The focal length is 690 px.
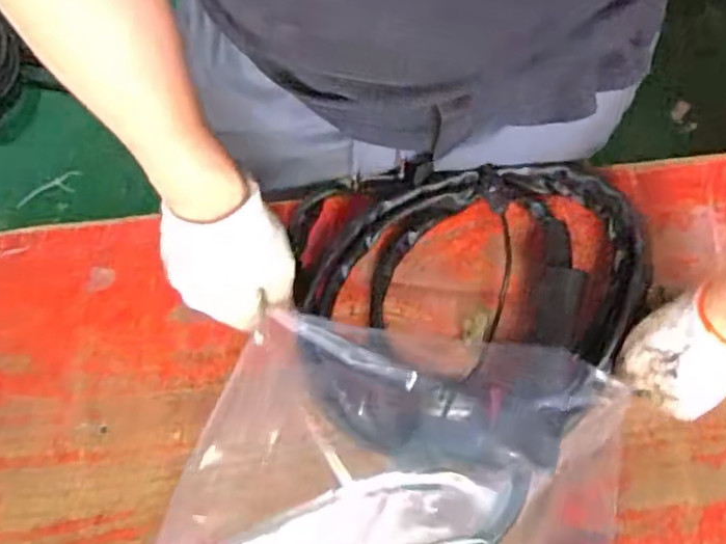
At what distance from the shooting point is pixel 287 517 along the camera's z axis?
0.504m

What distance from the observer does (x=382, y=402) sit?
53.5 centimetres

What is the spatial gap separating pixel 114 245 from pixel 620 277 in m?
0.423

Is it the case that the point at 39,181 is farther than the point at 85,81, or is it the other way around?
the point at 39,181

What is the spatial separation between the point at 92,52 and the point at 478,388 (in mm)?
352

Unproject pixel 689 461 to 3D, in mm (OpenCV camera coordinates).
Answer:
(261, 151, 546)

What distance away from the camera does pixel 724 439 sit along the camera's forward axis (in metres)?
0.549

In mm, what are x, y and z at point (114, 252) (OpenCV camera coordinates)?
(-214, -17, 605)

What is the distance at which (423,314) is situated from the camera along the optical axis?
584mm

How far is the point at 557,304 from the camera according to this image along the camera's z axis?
0.545 metres

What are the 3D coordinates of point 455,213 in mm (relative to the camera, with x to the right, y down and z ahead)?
(81, -51, 600)

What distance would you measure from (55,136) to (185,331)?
1.051 m

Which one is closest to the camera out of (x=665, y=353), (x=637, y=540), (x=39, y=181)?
(x=665, y=353)

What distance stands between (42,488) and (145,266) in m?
0.196

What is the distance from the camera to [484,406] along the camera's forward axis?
0.525m

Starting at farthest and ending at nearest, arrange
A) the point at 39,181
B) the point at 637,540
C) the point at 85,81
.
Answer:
the point at 39,181 → the point at 637,540 → the point at 85,81

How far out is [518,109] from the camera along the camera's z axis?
1.482 ft

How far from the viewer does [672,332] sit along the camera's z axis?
1.524 ft

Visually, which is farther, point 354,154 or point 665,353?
point 354,154

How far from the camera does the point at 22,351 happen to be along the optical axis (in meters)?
0.593

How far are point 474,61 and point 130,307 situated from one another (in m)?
0.360

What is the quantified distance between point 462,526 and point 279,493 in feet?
0.507

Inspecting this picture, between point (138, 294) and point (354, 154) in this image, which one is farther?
point (138, 294)
